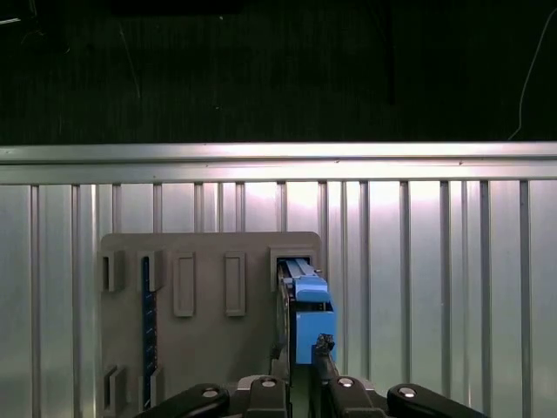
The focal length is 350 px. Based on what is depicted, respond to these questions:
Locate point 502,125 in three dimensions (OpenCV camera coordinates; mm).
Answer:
(762, -296, 1159)

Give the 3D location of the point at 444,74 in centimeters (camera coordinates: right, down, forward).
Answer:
(55.9, -46.7, 115.1)

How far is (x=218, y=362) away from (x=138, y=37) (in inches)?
45.80

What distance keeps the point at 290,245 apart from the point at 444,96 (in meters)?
1.08

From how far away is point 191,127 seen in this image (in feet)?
3.73

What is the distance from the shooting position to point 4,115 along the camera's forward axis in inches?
44.64

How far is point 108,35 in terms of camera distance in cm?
113.1

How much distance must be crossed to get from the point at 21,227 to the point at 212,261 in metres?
0.19

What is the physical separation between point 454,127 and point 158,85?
100.0 cm

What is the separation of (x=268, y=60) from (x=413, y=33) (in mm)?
501

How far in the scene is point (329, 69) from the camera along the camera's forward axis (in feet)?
3.75

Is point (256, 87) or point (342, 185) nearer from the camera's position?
point (342, 185)

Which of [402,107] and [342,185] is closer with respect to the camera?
[342,185]

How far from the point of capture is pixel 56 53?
113.0 cm

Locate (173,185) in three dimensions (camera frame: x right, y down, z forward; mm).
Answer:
(-100, -26, 329)

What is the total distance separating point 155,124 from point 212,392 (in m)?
1.16

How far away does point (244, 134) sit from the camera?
1137 millimetres

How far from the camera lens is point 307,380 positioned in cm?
16.9

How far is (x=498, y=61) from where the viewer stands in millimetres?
1163

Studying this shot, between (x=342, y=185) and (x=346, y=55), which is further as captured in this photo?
(x=346, y=55)

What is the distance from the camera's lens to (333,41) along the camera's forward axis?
1146mm
